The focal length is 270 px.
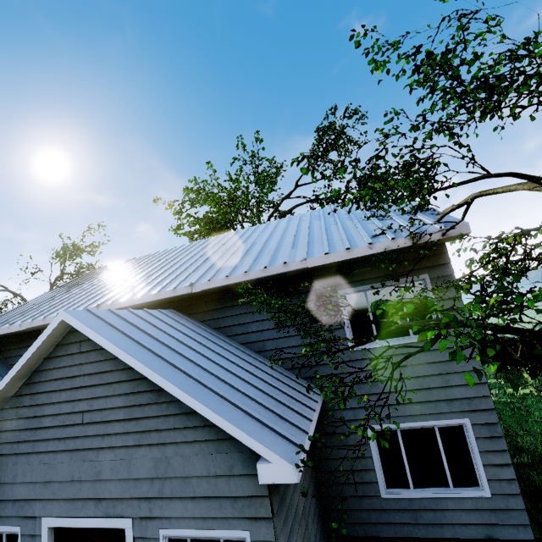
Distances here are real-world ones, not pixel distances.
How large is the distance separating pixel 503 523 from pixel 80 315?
8.57 meters

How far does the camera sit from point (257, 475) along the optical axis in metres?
3.54

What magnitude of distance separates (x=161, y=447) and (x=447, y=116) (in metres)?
5.78

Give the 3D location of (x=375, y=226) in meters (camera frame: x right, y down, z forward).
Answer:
(2.71, -1.15, 7.01)

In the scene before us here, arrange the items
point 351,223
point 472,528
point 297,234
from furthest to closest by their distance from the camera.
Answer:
point 297,234 → point 351,223 → point 472,528

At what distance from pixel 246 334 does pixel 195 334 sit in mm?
1366

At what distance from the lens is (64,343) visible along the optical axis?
4.71m

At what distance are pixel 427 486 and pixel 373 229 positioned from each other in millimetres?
5655

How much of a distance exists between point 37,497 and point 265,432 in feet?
13.4

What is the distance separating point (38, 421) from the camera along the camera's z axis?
464 centimetres

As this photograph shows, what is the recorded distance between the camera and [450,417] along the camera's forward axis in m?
5.54

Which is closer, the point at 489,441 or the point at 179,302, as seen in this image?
the point at 489,441

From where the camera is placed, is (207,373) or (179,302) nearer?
(207,373)

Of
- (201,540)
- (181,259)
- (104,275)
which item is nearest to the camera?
(201,540)

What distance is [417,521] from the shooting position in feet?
17.9

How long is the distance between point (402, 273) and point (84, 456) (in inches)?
271

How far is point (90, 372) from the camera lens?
4.48 meters

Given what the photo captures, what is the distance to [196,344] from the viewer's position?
221 inches

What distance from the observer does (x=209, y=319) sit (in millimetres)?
7305

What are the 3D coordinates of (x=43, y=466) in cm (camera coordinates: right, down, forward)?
(-375, 322, 447)

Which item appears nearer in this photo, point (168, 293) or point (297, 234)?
point (168, 293)

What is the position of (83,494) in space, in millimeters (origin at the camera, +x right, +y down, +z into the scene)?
(-2893, 3442, 4180)

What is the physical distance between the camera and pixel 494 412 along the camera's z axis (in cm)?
536
